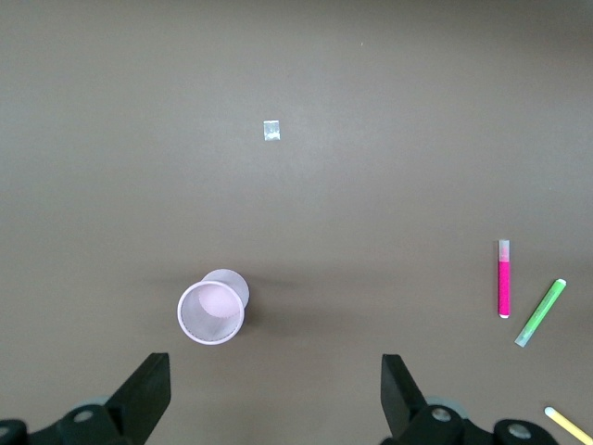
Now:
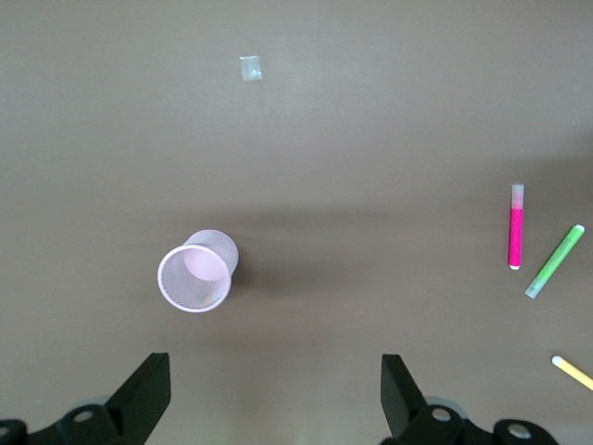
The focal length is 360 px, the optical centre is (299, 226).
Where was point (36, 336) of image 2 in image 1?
[50, 364]
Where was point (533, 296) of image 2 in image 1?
[522, 344]
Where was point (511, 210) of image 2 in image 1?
[499, 263]
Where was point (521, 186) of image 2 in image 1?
[507, 241]
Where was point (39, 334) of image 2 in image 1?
[53, 362]
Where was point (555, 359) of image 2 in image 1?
[548, 410]
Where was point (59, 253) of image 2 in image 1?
[84, 284]
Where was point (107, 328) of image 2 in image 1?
[119, 360]
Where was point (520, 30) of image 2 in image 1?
[500, 110]
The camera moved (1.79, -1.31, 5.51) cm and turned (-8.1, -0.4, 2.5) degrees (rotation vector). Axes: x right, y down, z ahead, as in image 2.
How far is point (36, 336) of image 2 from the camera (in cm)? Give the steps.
Match in image 1: (50, 364)
Lens distortion: small
Corrected for the turn = (50, 364) rotated by (8.1, 0.4, -2.5) degrees = (69, 318)
Disparity in x = 69 − 36 = 33 px
Pixels from centre = 69 − 299 = -230 px
Depth = (focal length × move right − pixels from centre × move ahead) / disparity = (360 × 1.79 − (-230) × 5.51) / 33 = (644.4 − (-1267.3)) / 33 = 1911.7 / 33 = 57.9 cm
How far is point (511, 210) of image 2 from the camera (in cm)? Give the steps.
Match in image 1: (499, 263)
Lens distortion: small
Corrected for the turn = (499, 263) rotated by (8.1, 0.4, -2.5) degrees = (502, 203)
Disparity in x = 502 − 511 = -9 px, too small to triangulate
Depth by eye ≈ 53.6 cm
